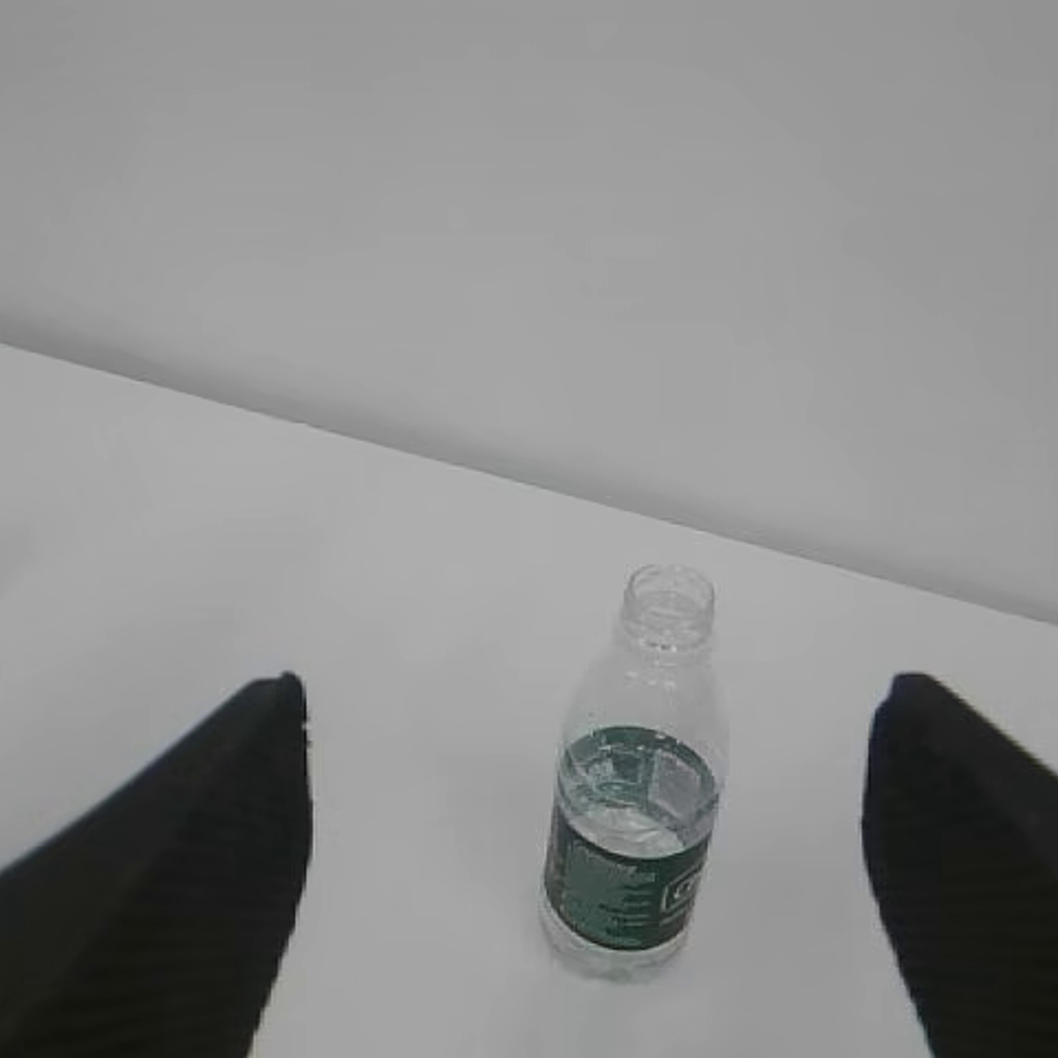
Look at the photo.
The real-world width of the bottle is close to 0.057 m.
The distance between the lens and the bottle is 0.358 m.
